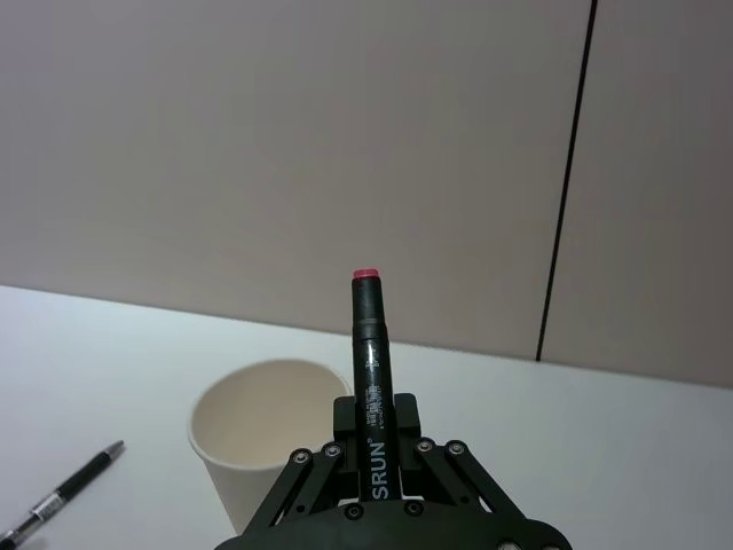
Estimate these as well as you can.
(1) What's the distance to the spot at [690, 174] from the camera position in centimeters?
Solution: 35.3 cm
(2) Give me the direct distance from the spot at [109, 425] to the spot at [246, 387]. (in centimeters)
Solution: 18.5 cm
(3) what depth is the spot at [109, 425] at
(in centimeters)
Solution: 38.7 cm
